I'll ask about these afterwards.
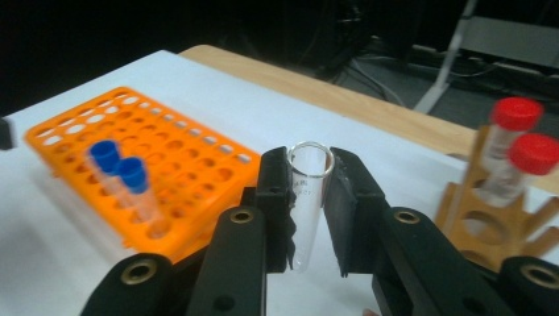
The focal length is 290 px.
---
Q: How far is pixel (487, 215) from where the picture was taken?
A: 16.7 cm
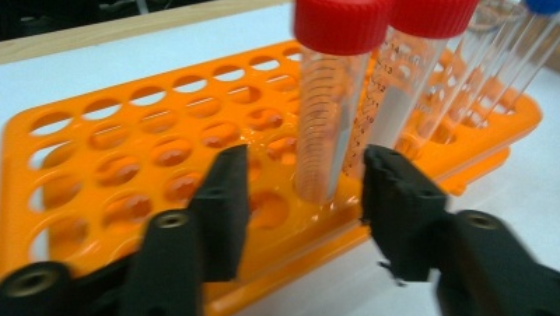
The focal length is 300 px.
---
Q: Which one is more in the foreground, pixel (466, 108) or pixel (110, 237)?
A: pixel (110, 237)
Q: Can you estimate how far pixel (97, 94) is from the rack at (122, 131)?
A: 3.4 cm
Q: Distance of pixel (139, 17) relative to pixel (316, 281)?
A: 37.7 cm
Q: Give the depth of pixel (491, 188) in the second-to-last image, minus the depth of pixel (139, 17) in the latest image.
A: -20.2 cm
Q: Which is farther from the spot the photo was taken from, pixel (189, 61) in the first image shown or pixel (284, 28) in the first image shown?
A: pixel (284, 28) in the first image shown
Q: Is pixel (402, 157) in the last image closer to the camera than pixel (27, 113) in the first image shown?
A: yes
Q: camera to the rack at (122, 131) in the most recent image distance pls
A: 14.1 cm
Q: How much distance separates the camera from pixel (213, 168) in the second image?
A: 8.6 cm
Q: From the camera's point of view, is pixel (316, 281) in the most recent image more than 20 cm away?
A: no
